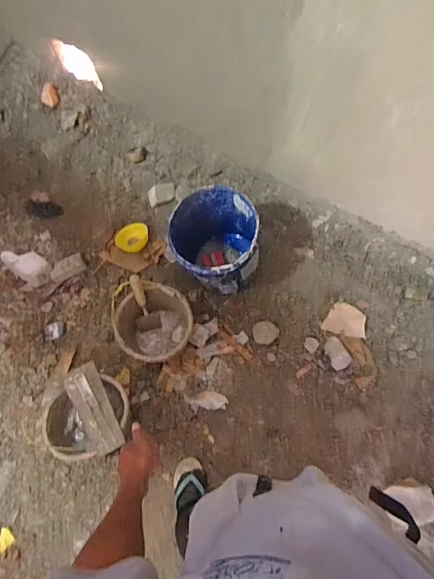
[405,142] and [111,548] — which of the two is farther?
[405,142]

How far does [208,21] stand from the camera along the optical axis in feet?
4.071

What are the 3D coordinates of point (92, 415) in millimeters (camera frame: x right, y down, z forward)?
(-362, 368, 1167)

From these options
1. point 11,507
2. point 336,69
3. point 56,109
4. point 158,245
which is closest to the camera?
point 336,69

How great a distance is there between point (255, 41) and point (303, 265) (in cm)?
76.1

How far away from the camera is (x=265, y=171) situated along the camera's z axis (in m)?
1.632

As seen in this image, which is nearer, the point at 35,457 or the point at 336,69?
the point at 336,69

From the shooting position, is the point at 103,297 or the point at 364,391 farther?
the point at 103,297

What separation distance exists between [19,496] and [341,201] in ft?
4.865

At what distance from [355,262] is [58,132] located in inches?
54.66

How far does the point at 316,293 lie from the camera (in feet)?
4.909

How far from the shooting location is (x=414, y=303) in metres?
1.435

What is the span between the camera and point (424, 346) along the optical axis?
1386 mm

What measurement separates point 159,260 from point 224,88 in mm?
677

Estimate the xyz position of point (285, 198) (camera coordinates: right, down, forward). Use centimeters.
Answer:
(28.7, -37.8, 165.7)

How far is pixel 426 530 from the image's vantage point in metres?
1.164

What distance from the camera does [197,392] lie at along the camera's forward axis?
4.510 feet

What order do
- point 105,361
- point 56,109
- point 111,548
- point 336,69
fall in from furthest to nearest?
point 56,109 > point 105,361 > point 336,69 > point 111,548

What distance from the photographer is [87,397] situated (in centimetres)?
116.7

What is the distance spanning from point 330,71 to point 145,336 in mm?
1014

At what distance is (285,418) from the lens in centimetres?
132.4

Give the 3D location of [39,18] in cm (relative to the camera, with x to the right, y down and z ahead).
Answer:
(-76.9, -117.2, 175.4)

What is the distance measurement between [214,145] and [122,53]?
0.507 metres
